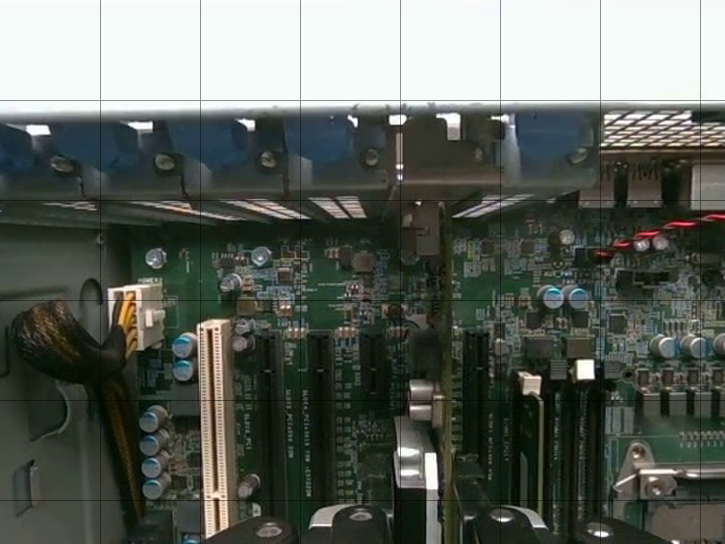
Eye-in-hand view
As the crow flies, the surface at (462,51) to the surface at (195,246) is 17 centimeters.
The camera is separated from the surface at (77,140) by 10 centimeters.
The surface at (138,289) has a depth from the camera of 20 centimeters.
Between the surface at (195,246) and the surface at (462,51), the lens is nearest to the surface at (462,51).
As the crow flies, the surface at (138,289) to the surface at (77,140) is 11 centimeters.
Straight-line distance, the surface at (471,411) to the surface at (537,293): 5 centimeters.
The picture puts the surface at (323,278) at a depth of 22 centimeters.
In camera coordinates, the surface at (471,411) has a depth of 22 centimeters.
